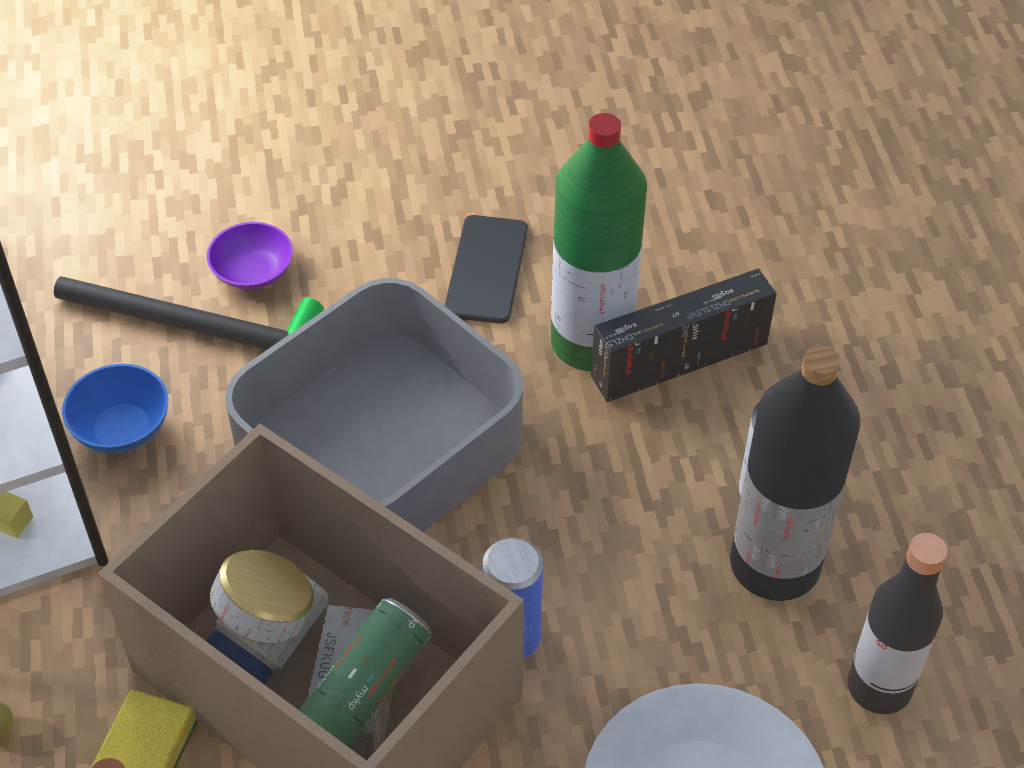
Question: For this image, is the box at 682,334 less than 3 ft away from the camera?
[A] Yes [B] No
Answer: [B] No

Question: Which is further off, the surface at 699,25 or the bottle at 794,479?
[A] the bottle at 794,479 [B] the surface at 699,25
Answer: [B] the surface at 699,25

Question: I need to know which of the bin at 388,399 and the surface at 539,602 is farther from the camera.
[A] the surface at 539,602 [B] the bin at 388,399
Answer: [B] the bin at 388,399

